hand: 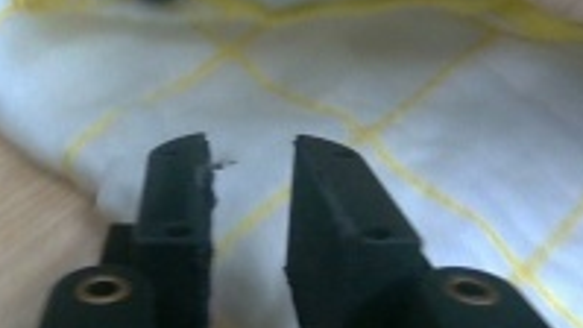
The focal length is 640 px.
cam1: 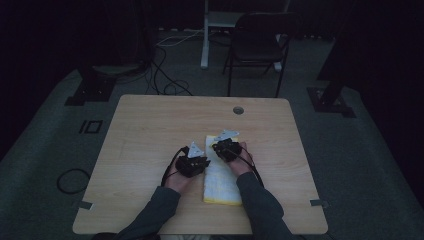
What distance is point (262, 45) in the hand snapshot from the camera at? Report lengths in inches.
6.8 inches
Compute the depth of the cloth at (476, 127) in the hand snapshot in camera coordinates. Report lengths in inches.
6.6 inches
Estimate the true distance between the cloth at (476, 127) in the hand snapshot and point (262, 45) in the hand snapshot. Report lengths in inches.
2.3 inches
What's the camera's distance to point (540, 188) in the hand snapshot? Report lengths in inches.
6.2 inches
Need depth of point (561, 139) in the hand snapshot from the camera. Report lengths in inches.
6.7 inches
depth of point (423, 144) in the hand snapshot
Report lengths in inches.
6.3 inches
